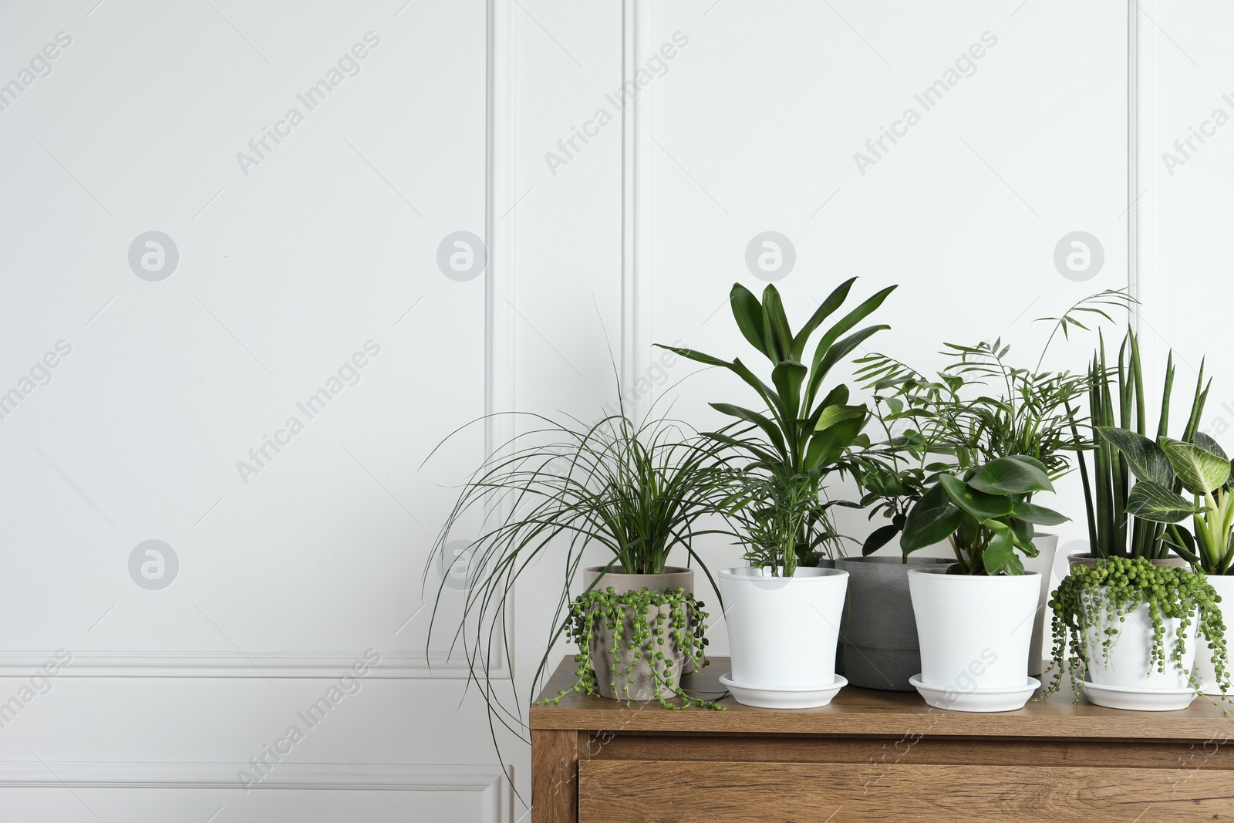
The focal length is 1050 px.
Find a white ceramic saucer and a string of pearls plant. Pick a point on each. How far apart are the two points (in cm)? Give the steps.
White ceramic saucer: at (976, 696), depth ≈ 112.3 cm
String of pearls plant: at (639, 639), depth ≈ 116.2 cm
Gap across the image ≈ 36.5 cm
Depth gap = 116.2 - 112.3 = 3.9 cm
Straight-line distance = √(gap across the image² + depth gap²) = √(36.5² + 3.9²) = 36.7 cm
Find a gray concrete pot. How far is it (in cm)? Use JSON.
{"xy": [626, 656], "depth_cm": 118.1}
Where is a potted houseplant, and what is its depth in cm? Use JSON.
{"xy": [790, 497], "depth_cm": 115.9}
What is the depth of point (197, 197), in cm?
161.0
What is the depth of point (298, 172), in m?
1.603
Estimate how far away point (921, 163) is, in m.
1.554
